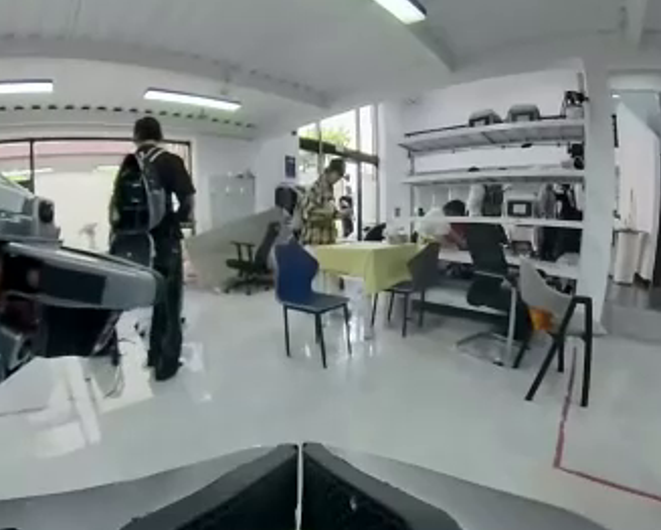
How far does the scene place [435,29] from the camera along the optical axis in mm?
2579

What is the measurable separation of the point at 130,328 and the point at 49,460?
2.001 m

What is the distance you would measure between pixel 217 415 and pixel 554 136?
352.9cm

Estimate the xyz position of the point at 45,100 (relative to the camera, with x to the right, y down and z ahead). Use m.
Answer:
(-3.756, -2.391, 2.921)

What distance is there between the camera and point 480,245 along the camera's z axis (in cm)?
219.9

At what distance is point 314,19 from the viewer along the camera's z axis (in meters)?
2.464

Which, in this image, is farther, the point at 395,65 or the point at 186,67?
the point at 395,65

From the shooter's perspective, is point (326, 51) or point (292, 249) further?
point (326, 51)

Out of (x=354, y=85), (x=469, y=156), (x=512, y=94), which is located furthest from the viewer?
(x=469, y=156)

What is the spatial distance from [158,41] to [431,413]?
386.6 cm

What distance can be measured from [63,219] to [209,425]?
4.509 meters

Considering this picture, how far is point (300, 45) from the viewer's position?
2.916 m

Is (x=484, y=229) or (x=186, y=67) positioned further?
(x=186, y=67)

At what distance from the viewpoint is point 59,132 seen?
3.521 m

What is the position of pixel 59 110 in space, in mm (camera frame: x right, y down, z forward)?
(-3824, -2392, 3265)

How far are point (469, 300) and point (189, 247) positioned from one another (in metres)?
3.791

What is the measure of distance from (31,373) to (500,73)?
16.896 ft

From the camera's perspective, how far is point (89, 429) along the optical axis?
117.3 cm

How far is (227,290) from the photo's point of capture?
177.48 inches

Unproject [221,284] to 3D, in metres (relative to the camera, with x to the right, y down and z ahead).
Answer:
(-1.692, 0.282, 4.549)

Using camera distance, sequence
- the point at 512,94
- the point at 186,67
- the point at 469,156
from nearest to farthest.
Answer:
the point at 186,67
the point at 512,94
the point at 469,156

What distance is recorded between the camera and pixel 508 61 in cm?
273.3

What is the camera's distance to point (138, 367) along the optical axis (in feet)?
6.349
